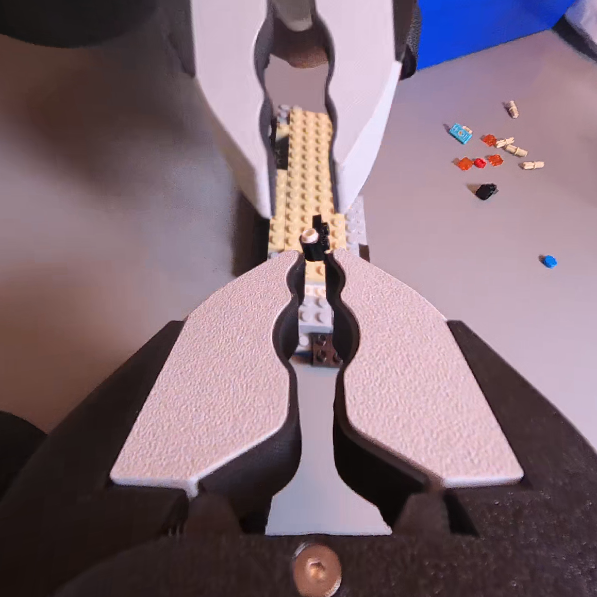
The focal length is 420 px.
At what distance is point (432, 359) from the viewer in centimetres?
8.5

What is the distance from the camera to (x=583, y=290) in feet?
0.819

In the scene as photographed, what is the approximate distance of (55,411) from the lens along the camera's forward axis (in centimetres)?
17.6

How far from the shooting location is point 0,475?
0.149 m

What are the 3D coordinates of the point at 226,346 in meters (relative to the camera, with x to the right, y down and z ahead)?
(-0.015, 0.010, 0.090)

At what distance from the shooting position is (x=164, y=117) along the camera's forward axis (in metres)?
0.272

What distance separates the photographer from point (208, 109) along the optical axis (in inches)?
5.84

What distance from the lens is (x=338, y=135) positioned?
0.472ft

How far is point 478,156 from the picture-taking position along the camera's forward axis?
300mm

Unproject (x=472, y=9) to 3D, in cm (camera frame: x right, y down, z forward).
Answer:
(13.8, -23.0, 31.2)

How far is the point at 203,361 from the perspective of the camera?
0.284ft

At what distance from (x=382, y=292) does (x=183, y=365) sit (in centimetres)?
5.1

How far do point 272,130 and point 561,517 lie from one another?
0.857 ft

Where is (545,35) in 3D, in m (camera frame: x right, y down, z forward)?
(0.264, -0.282, 0.420)
